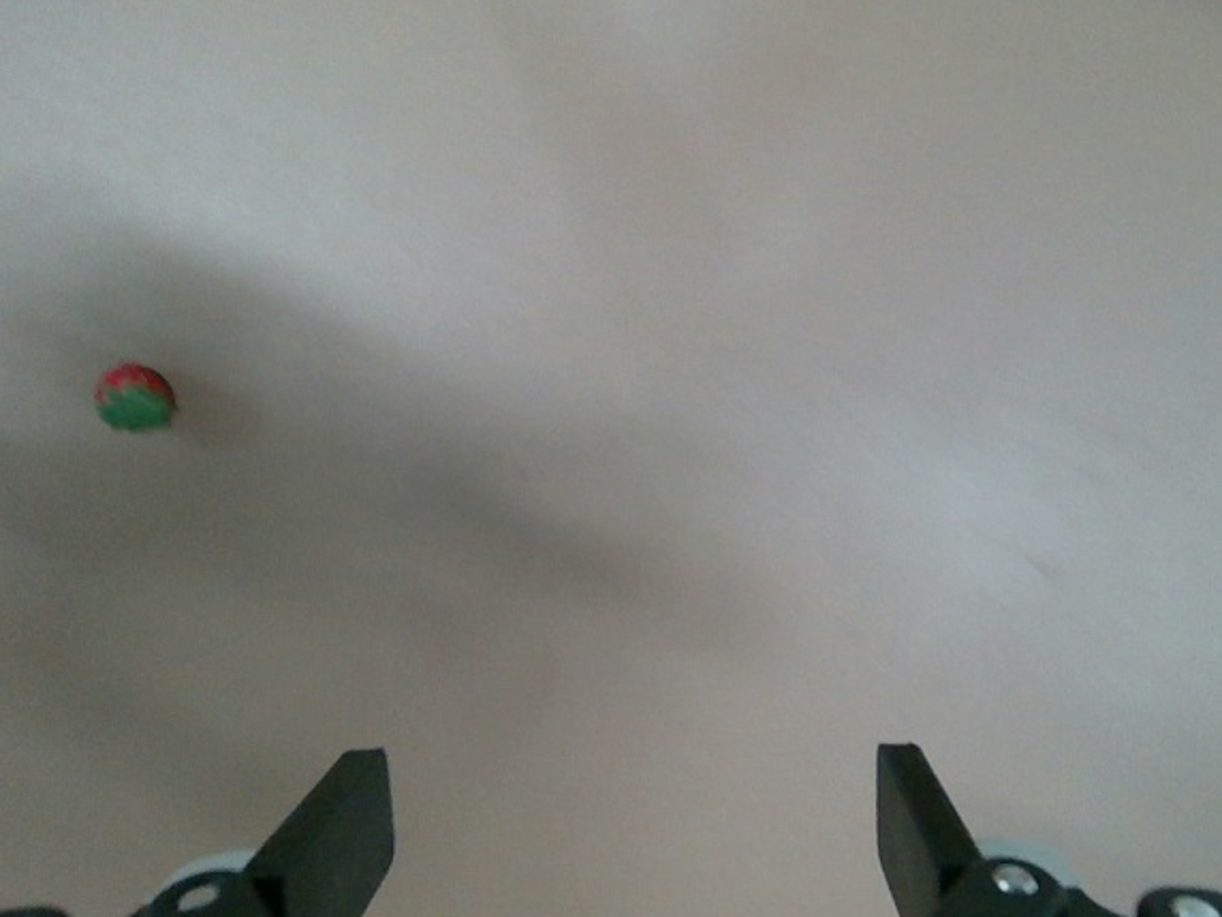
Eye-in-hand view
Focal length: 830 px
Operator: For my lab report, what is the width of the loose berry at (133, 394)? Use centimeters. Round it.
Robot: 4 cm.
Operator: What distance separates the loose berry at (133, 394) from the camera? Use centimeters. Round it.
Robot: 41 cm.
